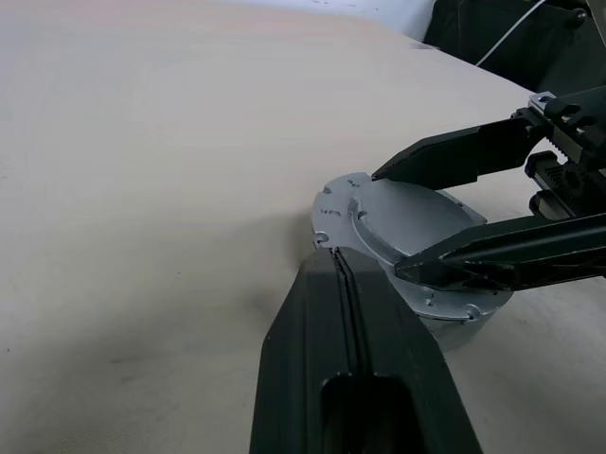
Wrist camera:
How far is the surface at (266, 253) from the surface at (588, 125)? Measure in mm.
137 millimetres
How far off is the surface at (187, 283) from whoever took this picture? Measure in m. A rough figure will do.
0.14 metres
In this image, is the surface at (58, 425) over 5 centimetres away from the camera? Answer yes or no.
Yes
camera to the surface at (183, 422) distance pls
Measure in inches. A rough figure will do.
4 inches
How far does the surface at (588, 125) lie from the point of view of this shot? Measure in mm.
139 millimetres
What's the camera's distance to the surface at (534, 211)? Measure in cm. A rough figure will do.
17 centimetres
